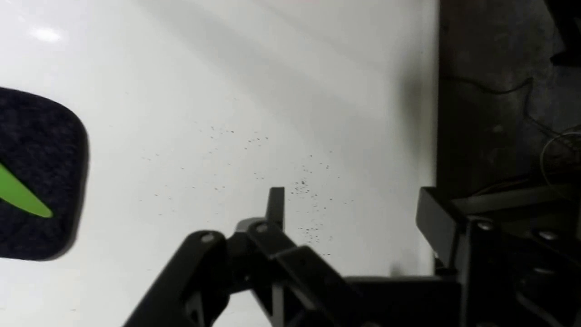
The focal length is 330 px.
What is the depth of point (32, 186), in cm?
33.8
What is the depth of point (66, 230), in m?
0.355
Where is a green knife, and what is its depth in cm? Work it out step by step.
Position in the image: (17, 194)
Opposite edges: (12, 204), (27, 188)
Apparent size = sqrt((27 - 12)**2 + (204 - 188)**2) = 22 px
True size ~ 2.2 cm
Depth = focal length * true size / apparent size = 330 * 2.2 / 22 = 33.0 cm
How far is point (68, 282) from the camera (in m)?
0.368
